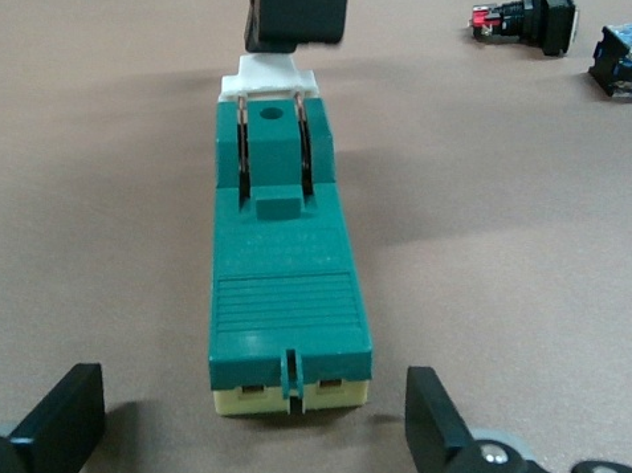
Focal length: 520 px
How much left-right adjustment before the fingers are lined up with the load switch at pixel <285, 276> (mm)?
right by 10 mm
